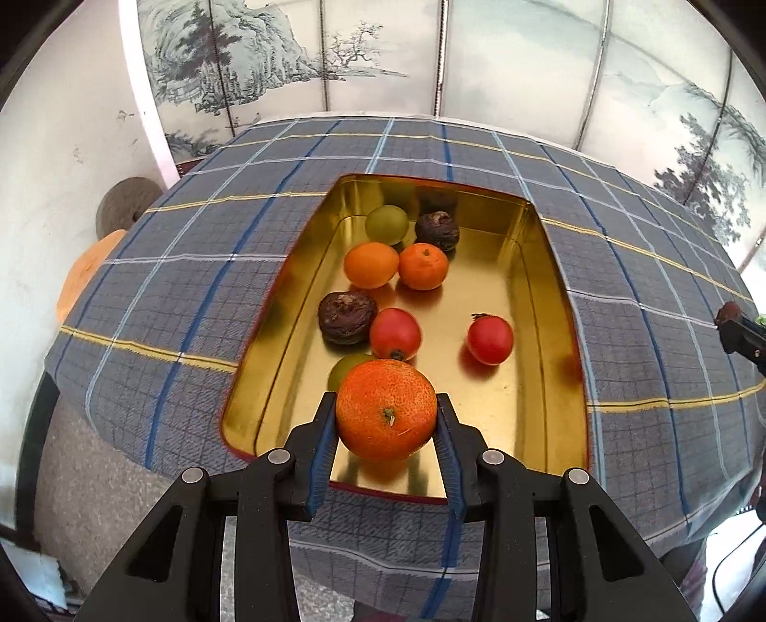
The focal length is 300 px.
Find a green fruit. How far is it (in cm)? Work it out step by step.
Location: (387, 225)
Opposite edges: (366, 219), (408, 229)
Apparent span = √((408 − 366)² + (229 − 219)²) = 43 px
Real span ≈ 3.5 cm
Depth = focal length × real span / apparent span = 300 × 3.5 / 43 = 24.4 cm
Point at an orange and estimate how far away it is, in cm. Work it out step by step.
Location: (387, 402)
Opposite edges: (335, 410), (436, 410)
Apparent span = 436 − 335 = 101 px
Real span ≈ 3.6 cm
Depth = focal length × real span / apparent span = 300 × 3.6 / 101 = 10.7 cm
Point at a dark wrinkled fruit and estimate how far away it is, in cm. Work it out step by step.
Location: (347, 314)
Opposite edges: (318, 320), (375, 316)
Apparent span = √((375 − 318)² + (320 − 316)²) = 57 px
Real span ≈ 3.7 cm
Depth = focal length × real span / apparent span = 300 × 3.7 / 57 = 19.5 cm
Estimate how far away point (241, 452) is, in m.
0.11
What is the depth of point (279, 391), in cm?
17.6
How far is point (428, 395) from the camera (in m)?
0.10
